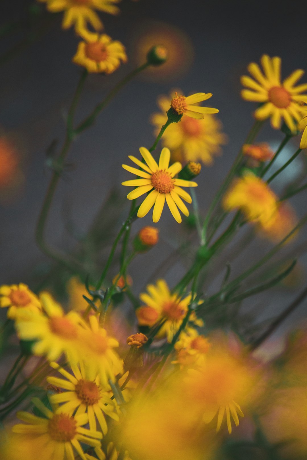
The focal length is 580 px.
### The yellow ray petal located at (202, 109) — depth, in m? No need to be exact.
0.18 m

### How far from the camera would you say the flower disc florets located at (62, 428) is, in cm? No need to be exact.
17 cm

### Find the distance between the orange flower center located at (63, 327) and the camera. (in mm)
159 mm

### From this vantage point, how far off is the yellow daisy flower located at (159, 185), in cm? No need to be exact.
19 cm

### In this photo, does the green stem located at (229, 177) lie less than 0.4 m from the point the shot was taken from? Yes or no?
yes

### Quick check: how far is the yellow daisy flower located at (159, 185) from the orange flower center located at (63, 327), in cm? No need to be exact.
6 cm

